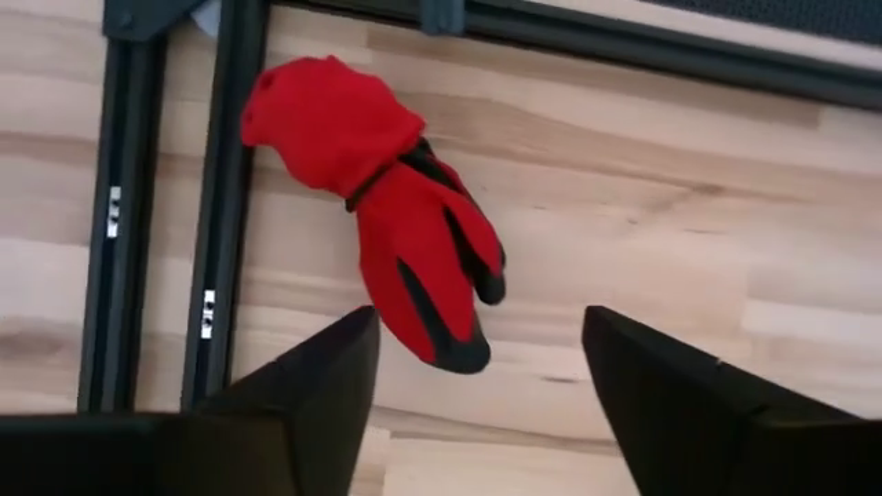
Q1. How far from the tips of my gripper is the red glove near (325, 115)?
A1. ~14.2 cm

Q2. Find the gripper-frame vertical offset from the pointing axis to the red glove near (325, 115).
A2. 4.5 cm up

